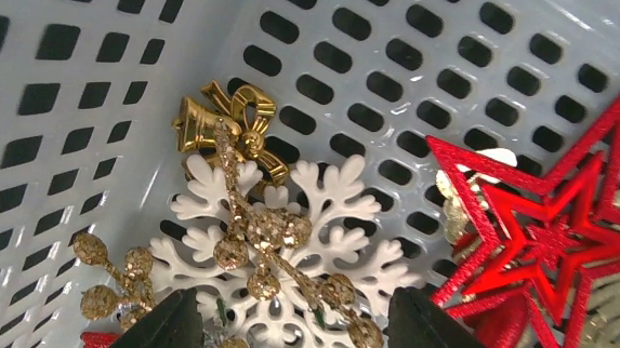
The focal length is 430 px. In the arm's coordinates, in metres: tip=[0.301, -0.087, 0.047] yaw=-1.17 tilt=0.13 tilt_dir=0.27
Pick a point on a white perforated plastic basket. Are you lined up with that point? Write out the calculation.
White perforated plastic basket: at (473, 24)
Spot straight below the gripper: (295, 265)
Error right in the picture ≈ 0.046 m
Error up in the picture ≈ 0.061 m
Picture right, in the arm's axes = (cos(yaw), sin(yaw)) = (cos(-1.17), sin(-1.17)) = (0.390, -0.921)
Picture up, in the arm's axes = (-sin(yaw), cos(yaw)) = (0.921, 0.390)
Move = error right × picture right + error up × picture up = 0.046 × (0.390, -0.921) + 0.061 × (0.921, 0.390) = (0.074, -0.019) m
Target = tip + move = (0.301, -0.087) + (0.074, -0.019) = (0.375, -0.106) m
Distance to move = √(0.074² + (-0.019)²) = 0.076 m
Lined up (within 0.02 m)? 0.076 ≥ 0.02, so no
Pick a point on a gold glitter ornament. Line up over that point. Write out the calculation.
Gold glitter ornament: at (100, 302)
Spot straight below the gripper: (295, 265)
Error right in the picture ≈ -0.046 m
Error up in the picture ≈ -0.002 m
Picture right, in the arm's axes = (cos(yaw), sin(yaw)) = (cos(-1.17), sin(-1.17)) = (0.390, -0.921)
Picture up, in the arm's axes = (-sin(yaw), cos(yaw)) = (0.921, 0.390)
Move = error right × picture right + error up × picture up = -0.046 × (0.390, -0.921) + (-0.002) × (0.921, 0.390) = (-0.020, 0.042) m
Target = tip + move = (0.301, -0.087) + (-0.020, 0.042) = (0.281, -0.045) m
Distance to move = √((-0.020)² + 0.042²) = 0.047 m
Lined up before moving (within 0.02 m)? 0.047 ≥ 0.02, so no
